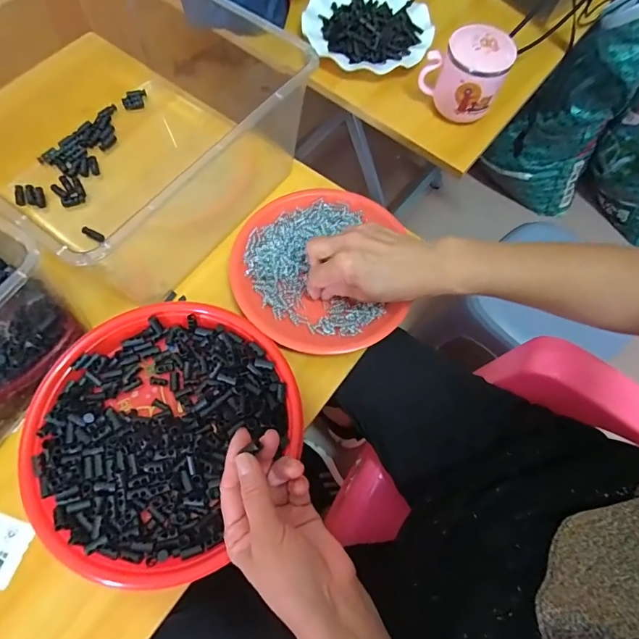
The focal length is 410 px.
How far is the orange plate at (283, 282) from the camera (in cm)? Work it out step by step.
Endpoints: (236, 303), (409, 303)
Physical size: about 18.7 cm
Size in the image = 409 - 236 = 173 px
Distance = focal length * physical size / size in the image = 410 * 18.7 / 173 = 44.3 cm
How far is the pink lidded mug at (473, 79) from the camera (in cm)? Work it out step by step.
Endpoints: (493, 26), (443, 117)
Physical size: about 13.3 cm
Size in the image = sqrt((493 - 443)^2 + (117 - 26)^2) = 104 px
Distance = focal length * physical size / size in the image = 410 * 13.3 / 104 = 52.4 cm
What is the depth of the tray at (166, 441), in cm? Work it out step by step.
Endpoints: (165, 302), (165, 588)
Physical size: about 26.7 cm
Size in the image = 588 - 302 = 286 px
Distance = focal length * physical size / size in the image = 410 * 26.7 / 286 = 38.3 cm
